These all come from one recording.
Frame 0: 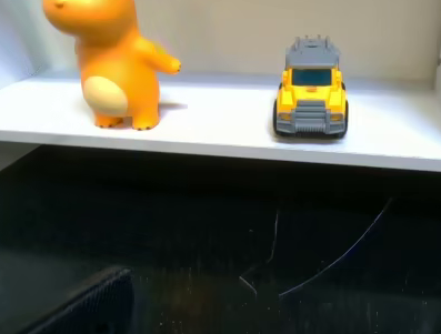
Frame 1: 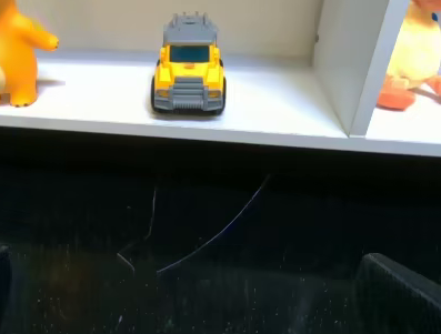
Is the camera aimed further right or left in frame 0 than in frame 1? left
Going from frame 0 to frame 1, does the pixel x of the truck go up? no
